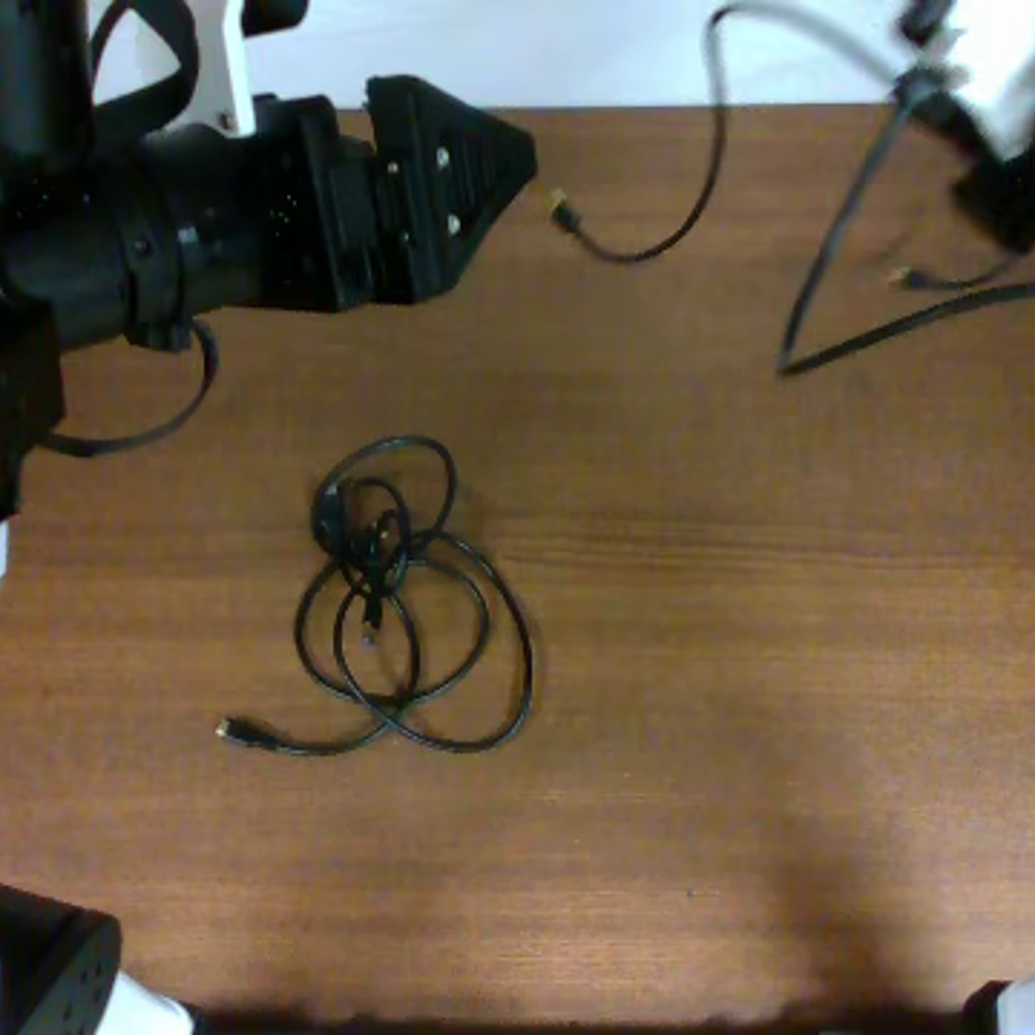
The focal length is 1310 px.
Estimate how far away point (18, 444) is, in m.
0.338
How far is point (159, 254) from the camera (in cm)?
38.8
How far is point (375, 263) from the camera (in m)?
0.422
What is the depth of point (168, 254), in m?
0.390
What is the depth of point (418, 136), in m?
0.400
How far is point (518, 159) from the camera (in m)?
0.454
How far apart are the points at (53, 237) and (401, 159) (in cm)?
10.4
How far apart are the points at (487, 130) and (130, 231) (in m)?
0.127
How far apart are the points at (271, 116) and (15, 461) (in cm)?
13.6
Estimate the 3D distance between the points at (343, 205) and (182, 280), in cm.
13.5
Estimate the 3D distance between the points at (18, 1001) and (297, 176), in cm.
28.3
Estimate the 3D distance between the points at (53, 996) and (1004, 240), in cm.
52.1
